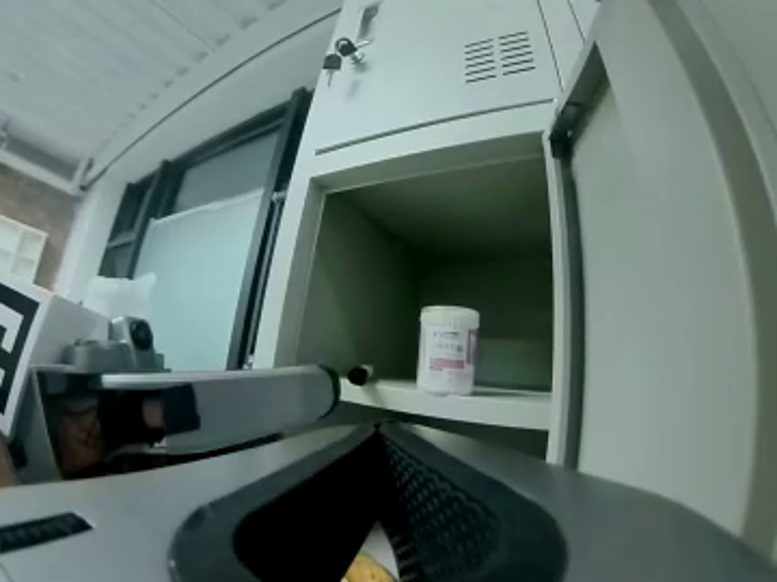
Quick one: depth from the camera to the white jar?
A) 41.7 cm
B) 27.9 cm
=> B
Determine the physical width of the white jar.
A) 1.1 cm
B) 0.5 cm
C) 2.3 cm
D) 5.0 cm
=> D
